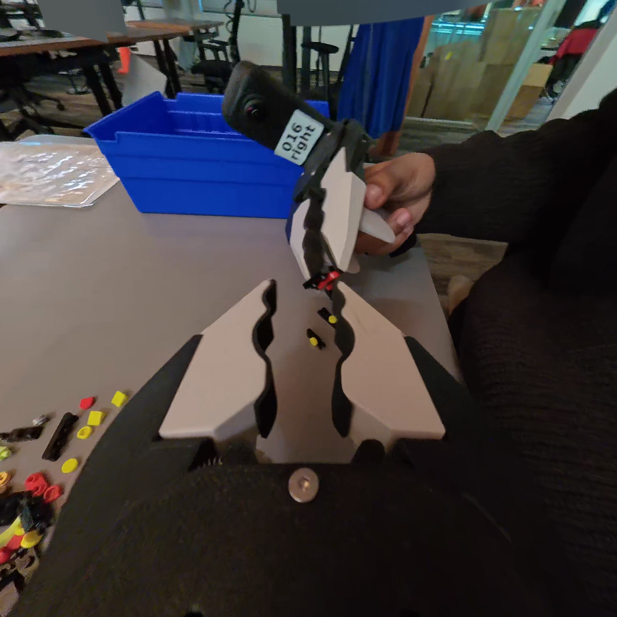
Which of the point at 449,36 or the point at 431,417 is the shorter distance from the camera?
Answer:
Looks like the point at 431,417.
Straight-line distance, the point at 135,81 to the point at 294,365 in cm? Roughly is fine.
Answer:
approx 337 cm
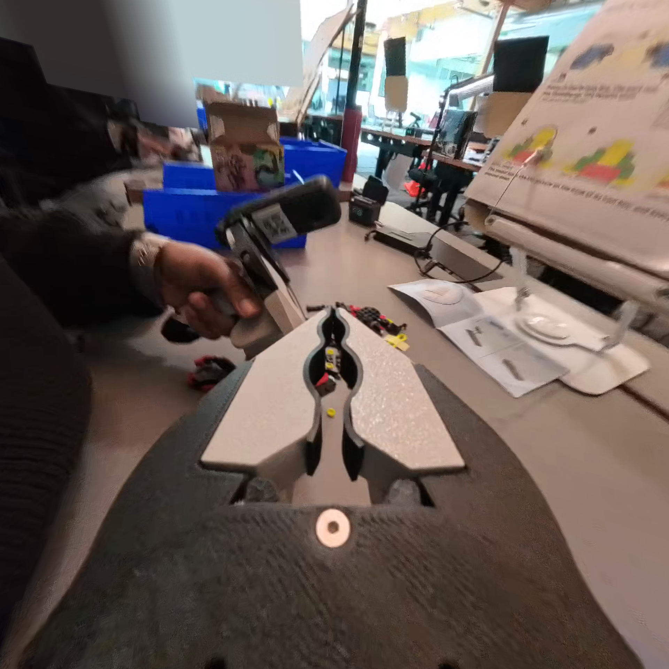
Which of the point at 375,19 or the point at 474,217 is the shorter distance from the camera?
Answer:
Looks like the point at 474,217.
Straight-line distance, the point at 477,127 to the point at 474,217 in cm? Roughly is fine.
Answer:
approx 197 cm
